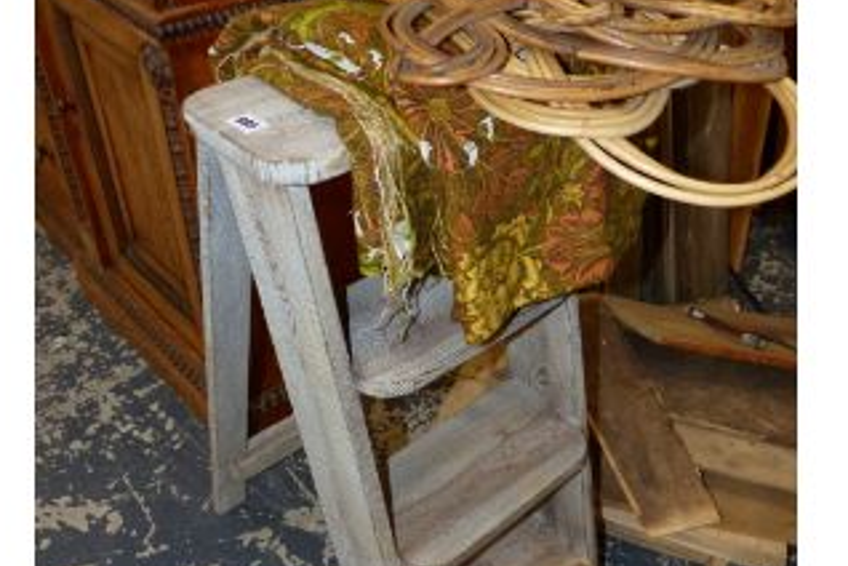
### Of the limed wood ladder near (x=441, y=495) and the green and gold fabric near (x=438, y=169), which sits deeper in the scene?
the limed wood ladder

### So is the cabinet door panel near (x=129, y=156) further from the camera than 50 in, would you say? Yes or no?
yes

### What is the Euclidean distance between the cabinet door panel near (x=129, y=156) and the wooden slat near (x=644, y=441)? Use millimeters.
roughly 925 mm

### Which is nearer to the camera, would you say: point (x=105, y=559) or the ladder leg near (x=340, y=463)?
the ladder leg near (x=340, y=463)

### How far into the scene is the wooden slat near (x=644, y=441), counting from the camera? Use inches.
roughly 74.1 in

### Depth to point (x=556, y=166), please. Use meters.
roughly 1.258 m

